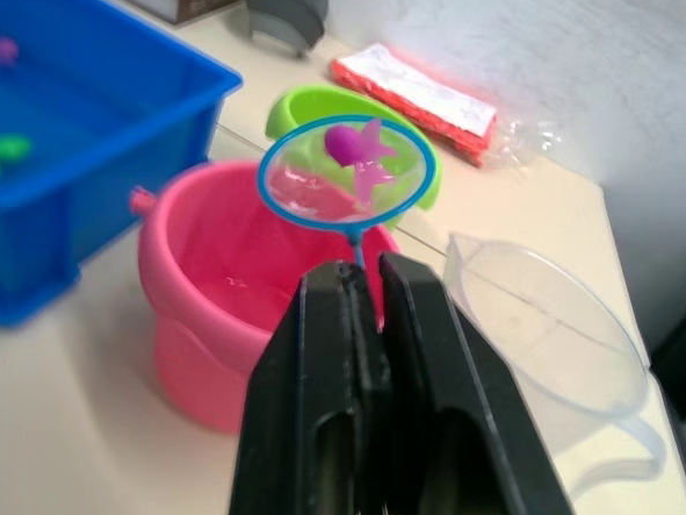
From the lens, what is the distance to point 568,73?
25.47 inches

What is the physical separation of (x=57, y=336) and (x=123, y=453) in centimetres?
6.7

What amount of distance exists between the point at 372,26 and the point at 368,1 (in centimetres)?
3.4

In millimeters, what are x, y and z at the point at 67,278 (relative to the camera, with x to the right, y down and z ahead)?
(-143, 11, 234)

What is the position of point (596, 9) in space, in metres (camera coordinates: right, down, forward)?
(0.338, -0.331, 0.604)

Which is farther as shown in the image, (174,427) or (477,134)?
(477,134)

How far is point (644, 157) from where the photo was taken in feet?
2.19

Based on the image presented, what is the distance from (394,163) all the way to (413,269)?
127 mm

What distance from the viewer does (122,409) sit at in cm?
20.1

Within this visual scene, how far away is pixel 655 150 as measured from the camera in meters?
0.66

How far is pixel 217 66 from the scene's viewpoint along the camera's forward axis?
0.32 metres

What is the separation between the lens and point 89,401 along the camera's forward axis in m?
0.20

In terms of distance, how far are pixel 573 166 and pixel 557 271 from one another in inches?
20.99

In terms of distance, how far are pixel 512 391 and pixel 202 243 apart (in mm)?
198

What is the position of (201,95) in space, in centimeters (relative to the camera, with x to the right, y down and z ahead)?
(-8.5, -9.7, 27.4)

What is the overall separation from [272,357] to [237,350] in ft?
0.35

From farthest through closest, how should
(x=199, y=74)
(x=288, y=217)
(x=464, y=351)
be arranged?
(x=199, y=74), (x=288, y=217), (x=464, y=351)

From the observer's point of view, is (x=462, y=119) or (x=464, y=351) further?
(x=462, y=119)

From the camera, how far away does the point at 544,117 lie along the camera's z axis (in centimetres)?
68.1

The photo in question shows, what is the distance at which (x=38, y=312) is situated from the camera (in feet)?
0.71

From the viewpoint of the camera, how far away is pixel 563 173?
70.6cm

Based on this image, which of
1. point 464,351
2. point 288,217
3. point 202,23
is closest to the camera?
point 464,351

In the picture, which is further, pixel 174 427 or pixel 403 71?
pixel 403 71
